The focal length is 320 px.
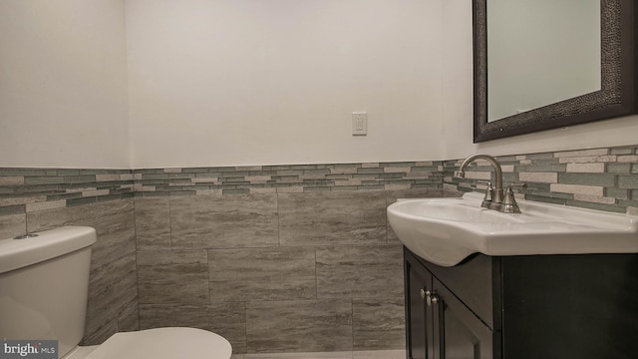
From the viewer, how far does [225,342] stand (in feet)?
3.65

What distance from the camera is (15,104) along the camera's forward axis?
1029 millimetres

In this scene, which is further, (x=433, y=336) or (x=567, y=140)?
(x=433, y=336)

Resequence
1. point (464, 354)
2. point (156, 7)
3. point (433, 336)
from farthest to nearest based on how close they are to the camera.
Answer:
point (156, 7) → point (433, 336) → point (464, 354)

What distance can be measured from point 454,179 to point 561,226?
34.9 inches

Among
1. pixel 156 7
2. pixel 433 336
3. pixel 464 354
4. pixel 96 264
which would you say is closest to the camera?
pixel 464 354

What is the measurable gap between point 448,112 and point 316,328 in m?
1.32

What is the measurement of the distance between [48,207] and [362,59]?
1.49 m

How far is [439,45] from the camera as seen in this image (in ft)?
5.40

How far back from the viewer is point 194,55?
163 centimetres

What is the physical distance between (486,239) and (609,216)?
355 millimetres

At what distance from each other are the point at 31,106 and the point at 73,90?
213 mm

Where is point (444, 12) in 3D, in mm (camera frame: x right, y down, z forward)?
(642, -857, 1616)

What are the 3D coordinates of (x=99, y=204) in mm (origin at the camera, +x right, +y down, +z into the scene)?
(-975, 113, 1397)

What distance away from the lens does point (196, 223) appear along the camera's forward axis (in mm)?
1656

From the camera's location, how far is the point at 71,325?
1.02 m

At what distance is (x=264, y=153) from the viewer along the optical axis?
165 centimetres

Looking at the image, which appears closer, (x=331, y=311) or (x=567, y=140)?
(x=567, y=140)

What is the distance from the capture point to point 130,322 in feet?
5.26

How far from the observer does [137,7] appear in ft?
5.36

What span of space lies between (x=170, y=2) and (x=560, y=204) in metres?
1.90

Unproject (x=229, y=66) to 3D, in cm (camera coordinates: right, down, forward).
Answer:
(-46, -59, 163)

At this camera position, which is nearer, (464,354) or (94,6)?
(464,354)
